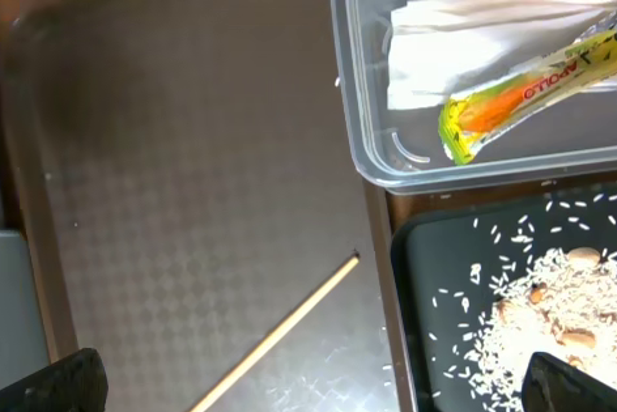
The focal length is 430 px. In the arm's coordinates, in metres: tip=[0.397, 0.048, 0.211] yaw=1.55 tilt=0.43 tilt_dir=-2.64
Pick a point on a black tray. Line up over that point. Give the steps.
Black tray: pixel (417, 262)
Going straight down, the gripper lands at: (378, 266)
Error right in the picture ≈ 0.027 m
Error up in the picture ≈ 0.004 m
Picture right, in the arm's axes = (cos(yaw), sin(yaw)) = (cos(1.55), sin(1.55)) = (0.021, 1.000)
Picture up, in the arm's axes = (-sin(yaw), cos(yaw)) = (-1.000, 0.021)
Move = error right · picture right + error up · picture up = 0.027 · (0.021, 1.000) + 0.004 · (-1.000, 0.021) = (-0.003, 0.027) m
New position = tip + move = (0.397, 0.048) + (-0.003, 0.027) = (0.394, 0.075) m
Length of the move = √((-0.003)² + 0.027²) = 0.027 m
Lined up before the move (within 0.02 m)? 0.027 ≥ 0.02, so no
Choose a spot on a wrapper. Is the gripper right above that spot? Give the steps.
Wrapper: pixel (562, 72)
Going straight down, the gripper lands at: (378, 266)
Error right in the picture ≈ 0.106 m
Error up in the picture ≈ 0.119 m
Picture right, in the arm's axes = (cos(yaw), sin(yaw)) = (cos(1.55), sin(1.55)) = (0.021, 1.000)
Picture up, in the arm's axes = (-sin(yaw), cos(yaw)) = (-1.000, 0.021)
Move = error right · picture right + error up · picture up = 0.106 · (0.021, 1.000) + 0.119 · (-1.000, 0.021) = (-0.117, 0.108) m
New position = tip + move = (0.397, 0.048) + (-0.117, 0.108) = (0.280, 0.156) m
Length of the move = √((-0.117)² + 0.108²) = 0.159 m
Lined up (within 0.02 m)? 0.159 ≥ 0.02, so no
